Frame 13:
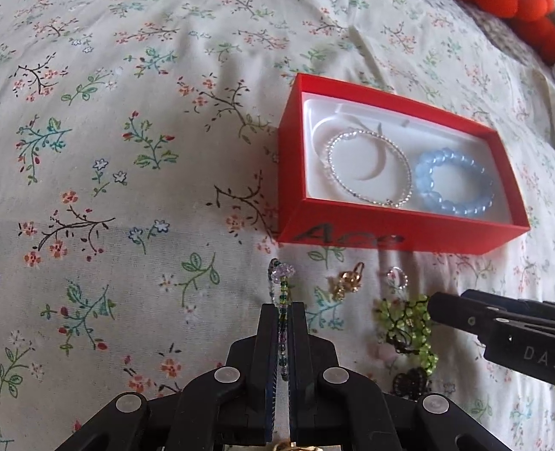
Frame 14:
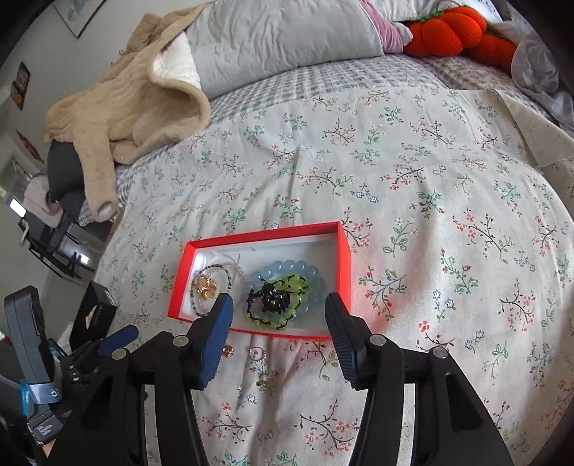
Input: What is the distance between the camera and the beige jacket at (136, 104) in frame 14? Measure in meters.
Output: 0.666 m
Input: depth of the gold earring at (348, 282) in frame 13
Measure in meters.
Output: 0.196 m
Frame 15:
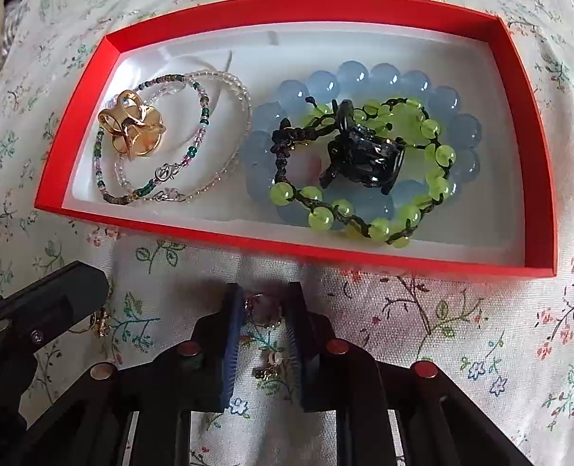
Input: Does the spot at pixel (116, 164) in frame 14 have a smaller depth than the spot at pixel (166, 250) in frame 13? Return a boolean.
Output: false
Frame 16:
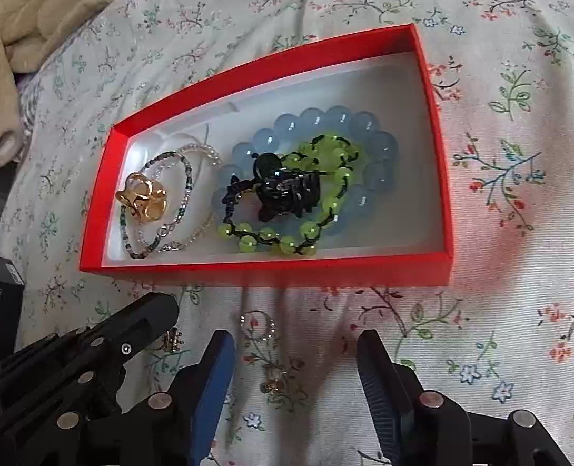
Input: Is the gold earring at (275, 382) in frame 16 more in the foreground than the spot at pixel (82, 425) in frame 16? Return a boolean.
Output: false
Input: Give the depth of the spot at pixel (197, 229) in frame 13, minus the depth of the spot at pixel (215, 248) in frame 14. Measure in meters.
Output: -0.063 m
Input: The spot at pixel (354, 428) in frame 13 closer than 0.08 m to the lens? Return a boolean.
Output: true
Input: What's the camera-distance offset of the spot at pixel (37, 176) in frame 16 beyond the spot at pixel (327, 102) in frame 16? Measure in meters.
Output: 0.218 m
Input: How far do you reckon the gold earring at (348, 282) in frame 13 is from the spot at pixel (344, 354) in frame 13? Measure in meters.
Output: 0.047 m
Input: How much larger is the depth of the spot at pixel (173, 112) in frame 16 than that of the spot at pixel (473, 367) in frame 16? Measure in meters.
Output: 0.059 m
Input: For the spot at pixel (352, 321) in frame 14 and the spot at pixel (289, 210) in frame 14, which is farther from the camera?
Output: the spot at pixel (289, 210) in frame 14
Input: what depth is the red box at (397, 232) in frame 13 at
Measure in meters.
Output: 0.183 m
